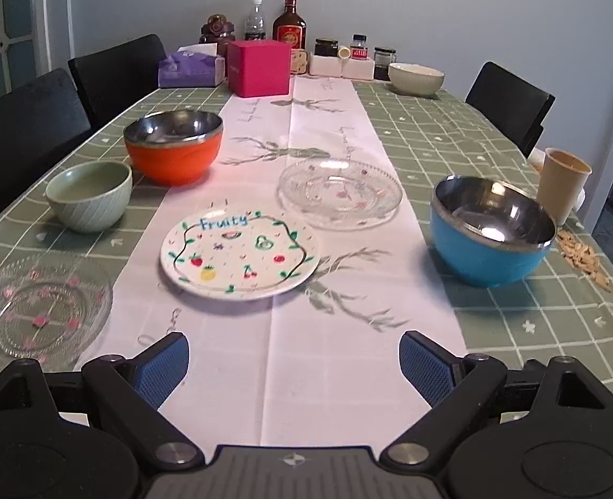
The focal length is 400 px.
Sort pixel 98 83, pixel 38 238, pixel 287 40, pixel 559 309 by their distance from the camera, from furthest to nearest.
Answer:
1. pixel 287 40
2. pixel 98 83
3. pixel 38 238
4. pixel 559 309

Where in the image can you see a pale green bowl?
[88,195]

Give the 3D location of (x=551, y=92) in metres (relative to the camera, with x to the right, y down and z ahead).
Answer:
(0.888, -0.555, 1.144)

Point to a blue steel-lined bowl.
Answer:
(491, 230)

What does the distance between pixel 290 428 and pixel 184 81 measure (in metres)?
0.888

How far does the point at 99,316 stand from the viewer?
0.277m

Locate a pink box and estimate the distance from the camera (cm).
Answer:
(260,67), 80.3 cm

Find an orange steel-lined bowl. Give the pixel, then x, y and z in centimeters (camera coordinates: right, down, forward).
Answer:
[173, 145], at (-14.9, -11.7, 41.8)

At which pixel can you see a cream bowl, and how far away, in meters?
[415, 78], 0.902 meters

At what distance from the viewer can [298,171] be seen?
1.655ft

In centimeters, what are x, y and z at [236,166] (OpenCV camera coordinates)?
(-9.6, -11.4, 53.2)

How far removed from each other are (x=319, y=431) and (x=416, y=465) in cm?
19.1

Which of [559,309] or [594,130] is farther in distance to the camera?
[594,130]

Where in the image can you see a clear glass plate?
(339, 193)

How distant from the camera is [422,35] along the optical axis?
3.527ft

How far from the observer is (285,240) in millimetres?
389

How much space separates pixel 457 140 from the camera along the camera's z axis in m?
0.687

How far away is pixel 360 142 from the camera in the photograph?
24.66 inches

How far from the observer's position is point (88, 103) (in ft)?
2.229

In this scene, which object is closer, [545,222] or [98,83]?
[545,222]

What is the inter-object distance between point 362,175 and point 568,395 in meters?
0.462

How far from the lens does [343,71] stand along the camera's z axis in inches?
41.88

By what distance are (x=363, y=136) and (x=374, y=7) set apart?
670 mm
